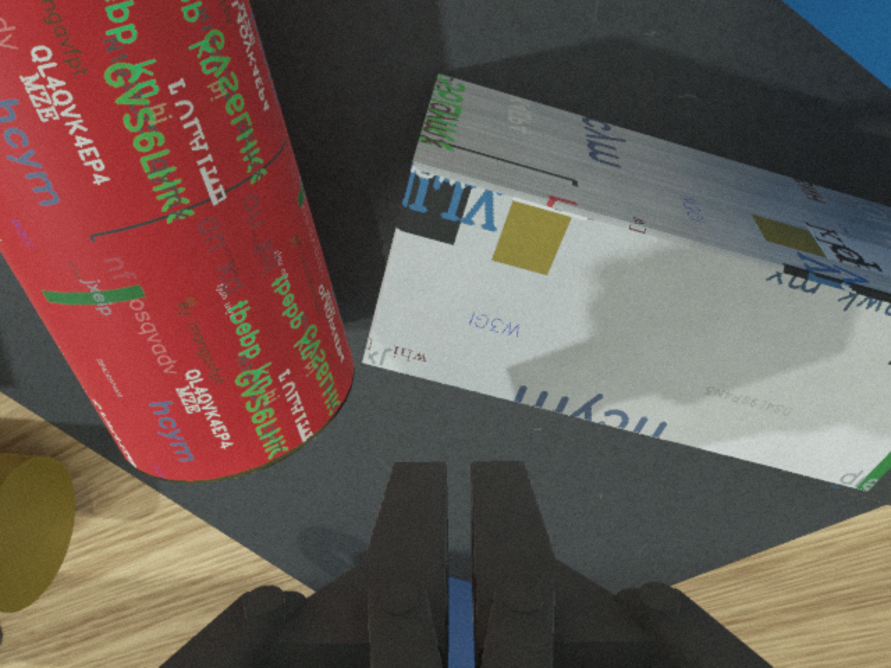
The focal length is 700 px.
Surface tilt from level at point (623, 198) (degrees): 90 deg
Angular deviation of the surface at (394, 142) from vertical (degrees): 90 deg
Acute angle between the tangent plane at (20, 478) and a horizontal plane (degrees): 90 deg
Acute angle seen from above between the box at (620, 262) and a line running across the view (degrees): 15 deg
